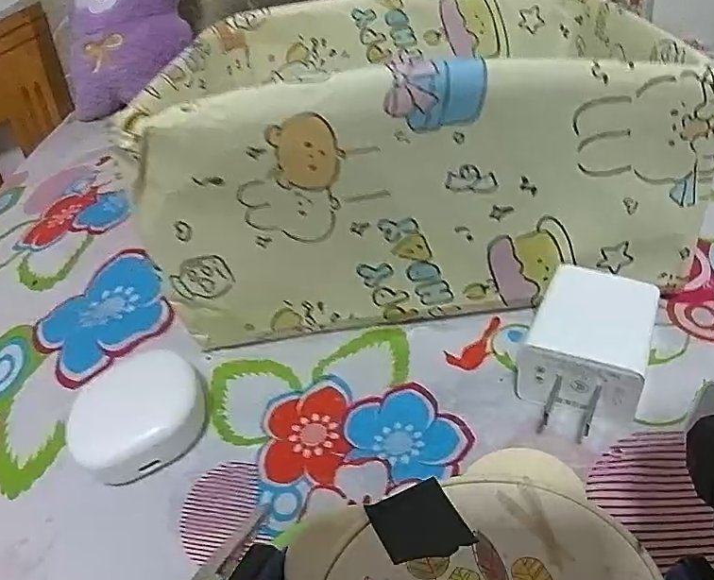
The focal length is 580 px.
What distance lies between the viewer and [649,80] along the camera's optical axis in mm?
151

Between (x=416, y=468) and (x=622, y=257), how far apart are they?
0.347 ft

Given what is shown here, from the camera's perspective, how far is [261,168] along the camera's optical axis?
16.9cm

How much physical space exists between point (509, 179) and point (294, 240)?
0.231 ft

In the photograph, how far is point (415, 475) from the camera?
165mm

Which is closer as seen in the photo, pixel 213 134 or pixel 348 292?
pixel 213 134

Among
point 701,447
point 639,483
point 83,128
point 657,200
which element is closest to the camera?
point 701,447

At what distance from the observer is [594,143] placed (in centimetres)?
16.4

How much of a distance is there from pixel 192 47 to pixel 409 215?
0.14 m

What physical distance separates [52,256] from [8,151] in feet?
1.48

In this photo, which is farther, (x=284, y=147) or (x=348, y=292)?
(x=348, y=292)

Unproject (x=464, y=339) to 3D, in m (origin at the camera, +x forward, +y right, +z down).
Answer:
(0.206, 0.039, 0.018)

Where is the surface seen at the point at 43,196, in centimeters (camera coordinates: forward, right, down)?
(40.9, -24.9, -8.3)

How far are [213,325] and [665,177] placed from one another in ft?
0.55

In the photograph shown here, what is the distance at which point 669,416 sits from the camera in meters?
0.17

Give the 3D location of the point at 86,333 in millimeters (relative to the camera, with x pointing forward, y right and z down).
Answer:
(252, -128, 15)

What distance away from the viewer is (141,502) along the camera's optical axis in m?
0.18

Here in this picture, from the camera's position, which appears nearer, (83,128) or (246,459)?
(246,459)

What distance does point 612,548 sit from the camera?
100 millimetres

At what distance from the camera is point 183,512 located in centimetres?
17.0

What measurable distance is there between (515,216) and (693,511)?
0.11m

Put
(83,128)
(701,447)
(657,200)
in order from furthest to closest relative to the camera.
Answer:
(83,128), (657,200), (701,447)

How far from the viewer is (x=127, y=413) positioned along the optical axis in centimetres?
18.5
